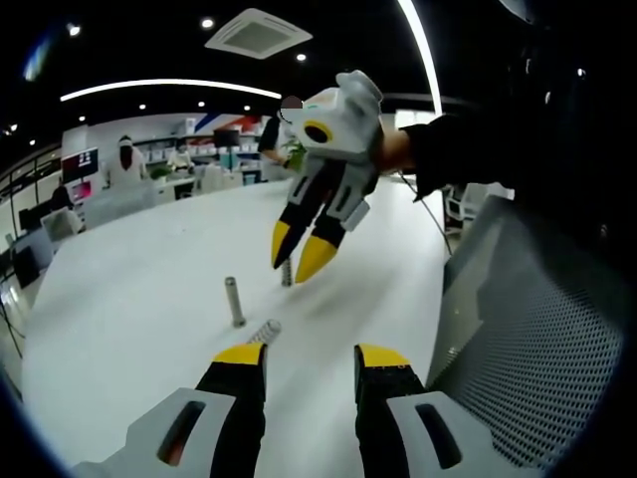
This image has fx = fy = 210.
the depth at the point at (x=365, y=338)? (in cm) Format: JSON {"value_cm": 20.2}
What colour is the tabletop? The tabletop is white.
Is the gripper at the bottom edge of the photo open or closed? It is open.
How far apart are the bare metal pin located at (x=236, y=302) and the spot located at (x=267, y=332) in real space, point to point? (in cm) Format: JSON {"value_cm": 4.5}
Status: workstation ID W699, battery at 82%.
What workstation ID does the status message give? W699
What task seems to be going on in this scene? Hand-held grippers seem to be picking up small metal parts from a table.
